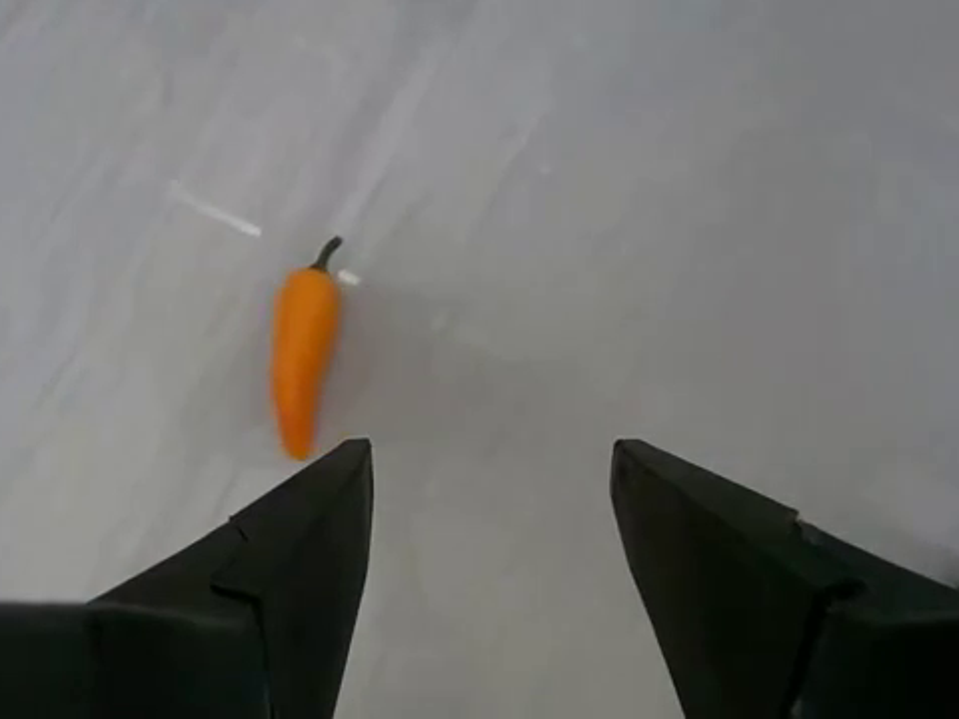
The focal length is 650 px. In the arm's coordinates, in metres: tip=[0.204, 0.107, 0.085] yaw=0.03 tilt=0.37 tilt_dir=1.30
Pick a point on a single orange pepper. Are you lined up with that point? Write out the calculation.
Single orange pepper: pixel (302, 358)
Going straight down, the gripper lands at: (441, 432)
Offset right in the picture: about -0.040 m
Offset up in the picture: about 0.022 m
Picture right, in the arm's axes = (cos(yaw), sin(yaw)) = (cos(0.03), sin(0.03)) = (1.000, 0.030)
Picture up, in the arm's axes = (-sin(yaw), cos(yaw)) = (-0.030, 1.000)
Move = offset right * picture right + offset up * picture up = -0.040 * (1.000, 0.030) + 0.022 * (-0.030, 1.000) = (-0.041, 0.021) m
Target = tip + move = (0.204, 0.107) + (-0.041, 0.021) = (0.163, 0.128) m
Length of the move = sqrt((-0.041)^2 + 0.021^2) = 0.046 m
Lined up (within 0.02 m)? 0.046 >= 0.02, so no
